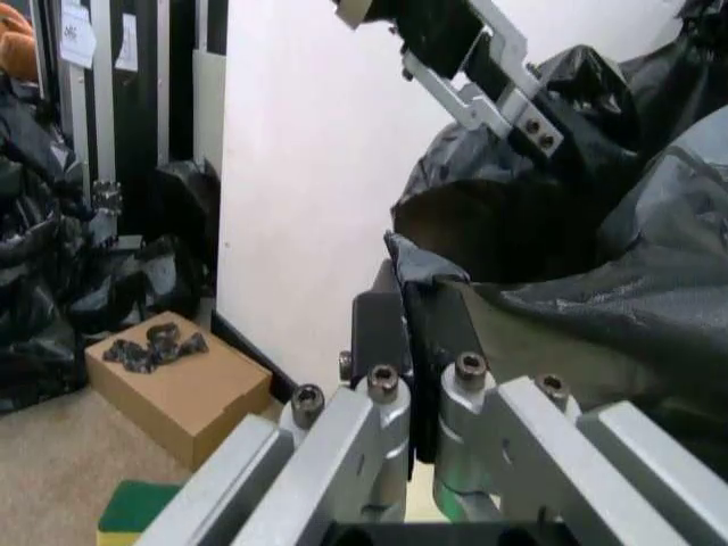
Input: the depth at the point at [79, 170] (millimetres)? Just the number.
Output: 937
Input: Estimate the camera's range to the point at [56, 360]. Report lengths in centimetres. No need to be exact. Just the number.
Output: 66
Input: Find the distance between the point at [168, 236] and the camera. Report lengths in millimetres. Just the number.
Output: 878
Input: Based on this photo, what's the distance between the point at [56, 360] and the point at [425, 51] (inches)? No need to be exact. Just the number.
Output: 30
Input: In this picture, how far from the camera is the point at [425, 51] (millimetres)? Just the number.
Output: 174
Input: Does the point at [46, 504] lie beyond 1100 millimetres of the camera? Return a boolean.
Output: false
